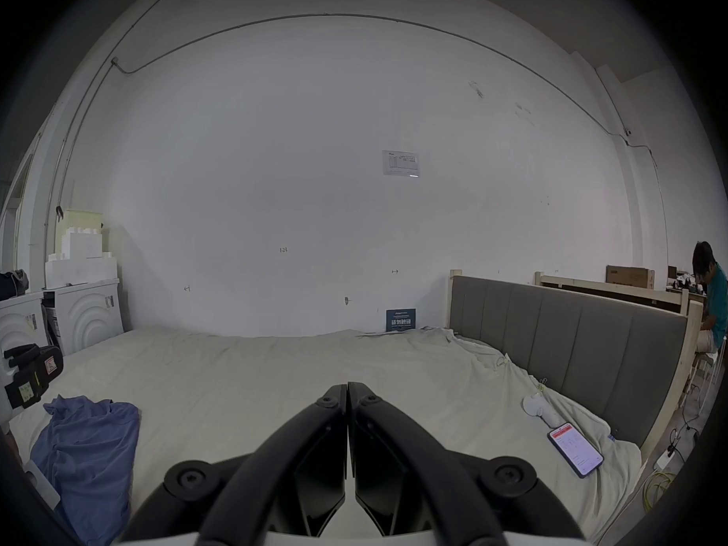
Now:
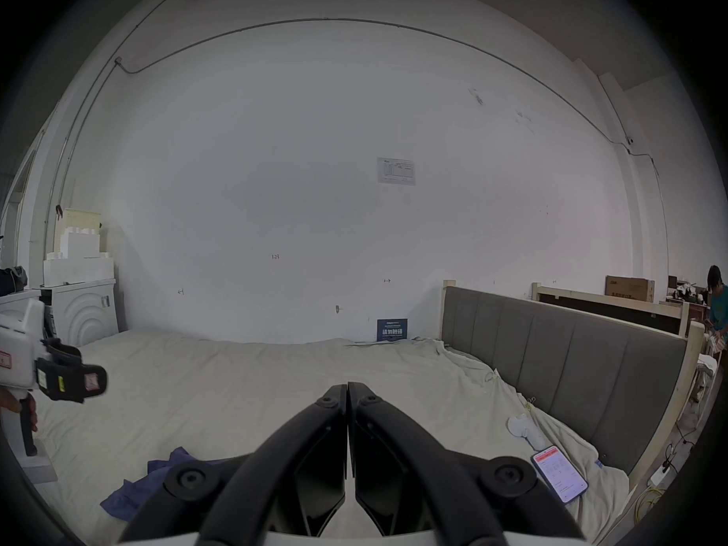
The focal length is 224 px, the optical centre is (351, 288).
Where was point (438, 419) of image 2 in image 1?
[455, 402]
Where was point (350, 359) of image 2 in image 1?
[362, 350]
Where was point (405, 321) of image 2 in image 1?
[413, 311]
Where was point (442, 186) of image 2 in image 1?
[446, 178]
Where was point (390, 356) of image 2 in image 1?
[402, 345]
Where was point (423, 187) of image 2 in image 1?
[427, 179]
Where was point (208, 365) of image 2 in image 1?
[219, 361]
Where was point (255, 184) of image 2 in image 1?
[261, 179]
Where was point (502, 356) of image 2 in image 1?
[511, 340]
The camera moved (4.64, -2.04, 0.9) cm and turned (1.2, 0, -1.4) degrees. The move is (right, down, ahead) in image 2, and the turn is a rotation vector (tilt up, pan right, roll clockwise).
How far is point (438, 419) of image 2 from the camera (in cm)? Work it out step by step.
In image 1: (455, 402)
Lens distortion: too large to triangulate
Depth ~ 49.9 cm
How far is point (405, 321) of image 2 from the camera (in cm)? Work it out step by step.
In image 1: (413, 311)
Lens distortion: small
Corrected for the turn = (413, 311) rotated by (-1.2, 0, 1.4) degrees = (413, 317)
Disparity in x = 413 - 405 = 8 px, too small to triangulate
Depth ~ 125.6 cm
